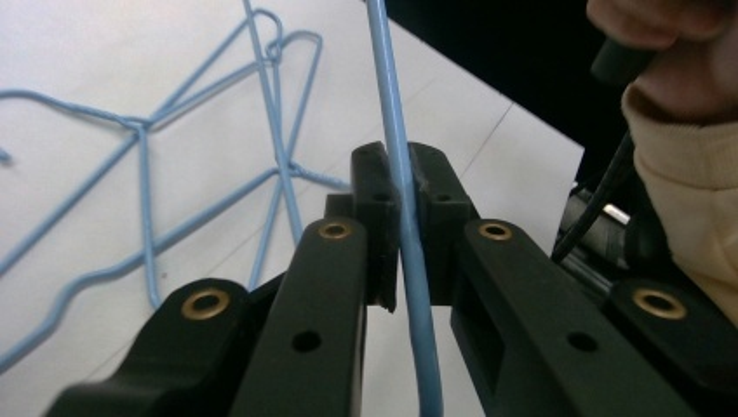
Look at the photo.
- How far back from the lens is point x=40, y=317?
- Approx. 18.9cm.
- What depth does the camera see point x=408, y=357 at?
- Approx. 24.4cm.
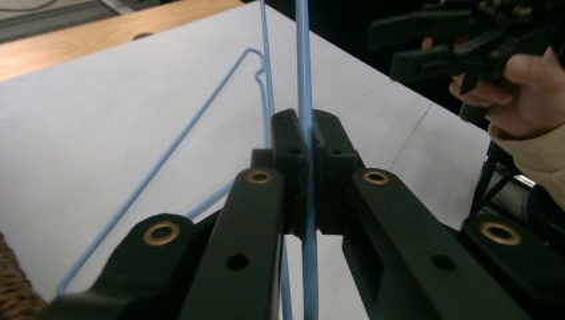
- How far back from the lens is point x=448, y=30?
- Approx. 26.2cm.
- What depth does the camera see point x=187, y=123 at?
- Approx. 34.0cm.
